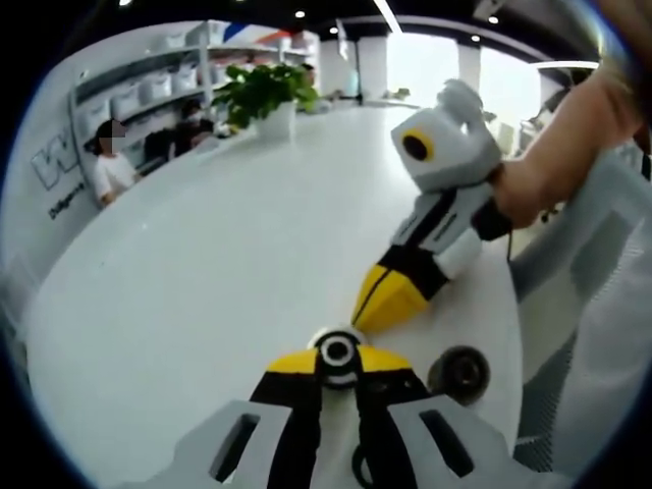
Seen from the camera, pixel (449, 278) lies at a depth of 117 millimetres.
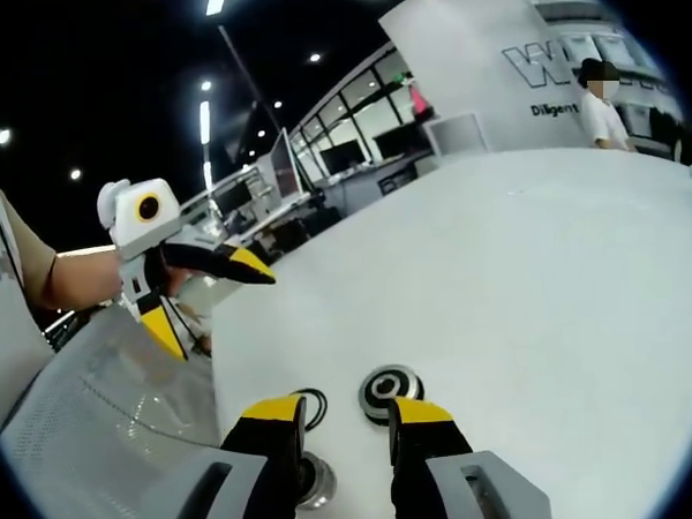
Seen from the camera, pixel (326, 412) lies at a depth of 163 millimetres.
